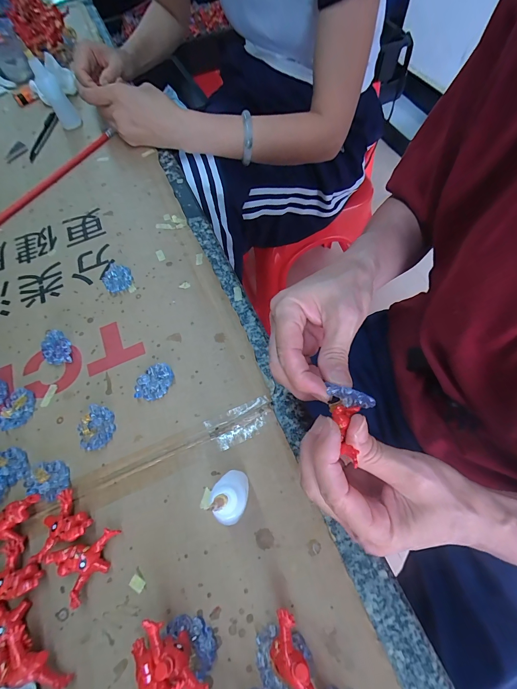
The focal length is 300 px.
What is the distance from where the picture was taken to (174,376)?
28.5 centimetres

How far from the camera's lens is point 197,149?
0.437 metres

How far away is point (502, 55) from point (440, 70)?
1757 millimetres

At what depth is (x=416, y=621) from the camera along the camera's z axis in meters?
0.206

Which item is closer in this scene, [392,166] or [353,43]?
[353,43]

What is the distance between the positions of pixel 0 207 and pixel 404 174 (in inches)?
20.35

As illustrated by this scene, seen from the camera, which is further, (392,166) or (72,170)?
(392,166)

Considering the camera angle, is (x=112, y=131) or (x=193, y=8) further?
(x=193, y=8)

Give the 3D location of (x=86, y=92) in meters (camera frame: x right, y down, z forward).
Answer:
(-0.226, -0.331, 0.397)

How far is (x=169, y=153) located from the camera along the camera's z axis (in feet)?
1.425

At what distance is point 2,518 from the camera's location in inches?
9.06

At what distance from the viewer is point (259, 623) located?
20.7cm

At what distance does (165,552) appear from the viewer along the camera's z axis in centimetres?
22.8

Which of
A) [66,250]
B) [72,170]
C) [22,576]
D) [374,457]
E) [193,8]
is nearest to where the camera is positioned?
[374,457]

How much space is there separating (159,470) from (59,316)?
203 millimetres

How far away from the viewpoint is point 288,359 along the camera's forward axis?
0.645 feet

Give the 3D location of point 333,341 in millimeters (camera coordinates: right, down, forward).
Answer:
(51, -2, 206)

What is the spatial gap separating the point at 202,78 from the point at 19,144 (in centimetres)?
77.9

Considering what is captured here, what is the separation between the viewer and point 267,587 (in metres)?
0.215

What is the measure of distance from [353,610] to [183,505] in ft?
0.459

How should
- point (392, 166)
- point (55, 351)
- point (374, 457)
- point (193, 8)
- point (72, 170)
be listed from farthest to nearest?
point (392, 166) → point (193, 8) → point (72, 170) → point (55, 351) → point (374, 457)

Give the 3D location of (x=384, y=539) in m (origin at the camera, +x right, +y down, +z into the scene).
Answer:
(0.069, 0.107, 0.166)

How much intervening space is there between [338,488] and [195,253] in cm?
28.4
